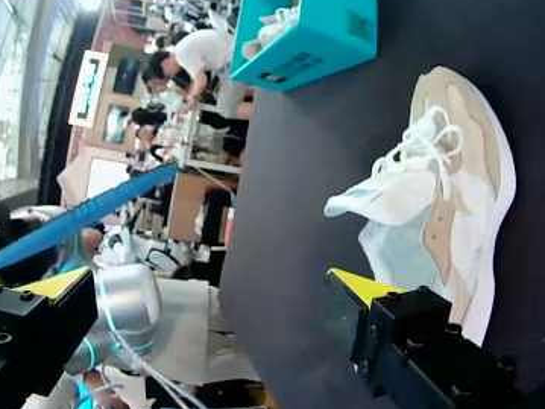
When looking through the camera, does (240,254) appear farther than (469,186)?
Yes

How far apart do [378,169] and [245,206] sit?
66.3cm

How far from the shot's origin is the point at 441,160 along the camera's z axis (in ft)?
0.739

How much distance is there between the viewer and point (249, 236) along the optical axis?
2.802 ft

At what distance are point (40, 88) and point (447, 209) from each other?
730.7 centimetres

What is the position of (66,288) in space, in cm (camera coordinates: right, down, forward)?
(-6.2, 2.9, 8.2)

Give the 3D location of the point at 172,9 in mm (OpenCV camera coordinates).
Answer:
(-1492, -3060, 4186)

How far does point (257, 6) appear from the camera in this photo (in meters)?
0.701

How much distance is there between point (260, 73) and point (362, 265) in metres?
0.422

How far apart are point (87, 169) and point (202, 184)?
15.478ft

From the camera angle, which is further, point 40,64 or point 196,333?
point 40,64

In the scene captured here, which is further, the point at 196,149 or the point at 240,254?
the point at 196,149

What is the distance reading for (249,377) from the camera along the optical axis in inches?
41.03

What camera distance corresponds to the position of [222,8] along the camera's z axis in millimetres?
4185

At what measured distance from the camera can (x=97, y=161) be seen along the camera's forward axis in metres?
6.056

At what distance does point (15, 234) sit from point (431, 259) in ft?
1.136

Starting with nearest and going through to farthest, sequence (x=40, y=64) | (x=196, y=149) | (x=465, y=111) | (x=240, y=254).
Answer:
(x=465, y=111) → (x=240, y=254) → (x=196, y=149) → (x=40, y=64)

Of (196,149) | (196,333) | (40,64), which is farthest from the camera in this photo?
(40,64)

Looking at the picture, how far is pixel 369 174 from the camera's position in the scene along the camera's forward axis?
0.443 meters

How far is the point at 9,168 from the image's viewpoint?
5.114m

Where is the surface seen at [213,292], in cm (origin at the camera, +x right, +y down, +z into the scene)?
(-20.7, 32.9, 113.8)

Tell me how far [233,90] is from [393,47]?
6.857ft

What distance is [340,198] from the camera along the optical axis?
0.740 ft
